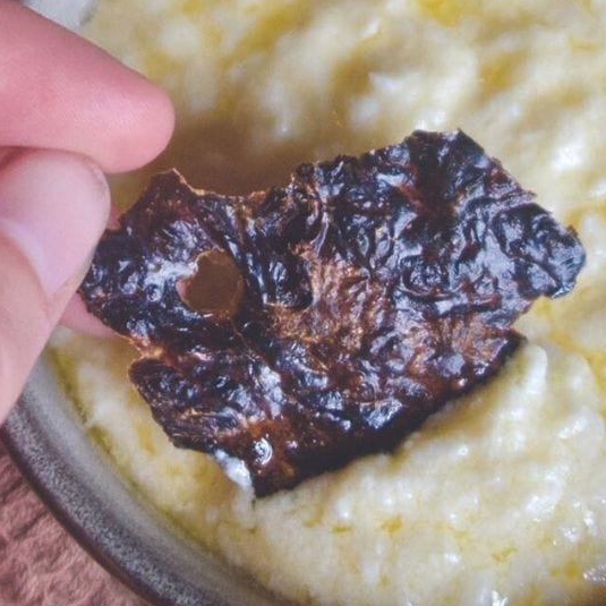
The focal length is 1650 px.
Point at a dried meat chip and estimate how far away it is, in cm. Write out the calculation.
Location: (326, 301)
Edge pixels: (129, 369), (574, 233)
Apparent span = sqrt((574 - 129)**2 + (369 - 233)**2) = 465 px
Real span ~ 4.7 cm
Depth = focal length * real span / apparent span = 1650 * 4.7 / 465 = 16.7 cm
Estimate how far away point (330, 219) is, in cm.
16.5
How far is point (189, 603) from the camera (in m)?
0.159
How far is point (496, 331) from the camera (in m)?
0.166
